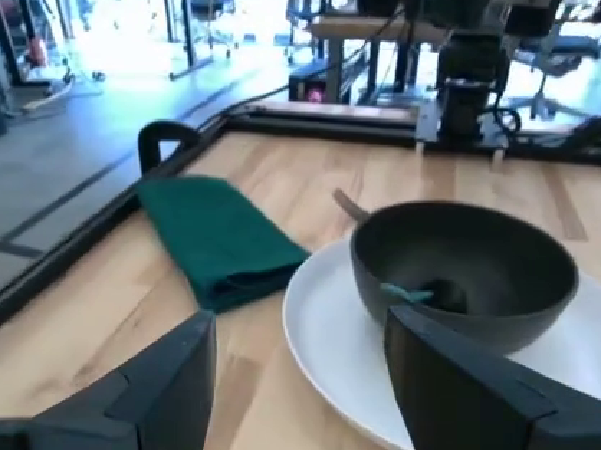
fingertips to the green napkin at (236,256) ... 33 cm.
the bowl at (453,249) approach-axis distance ahead of gripper ... 27 cm.
left or right from the jaws to the bowl ... Right.
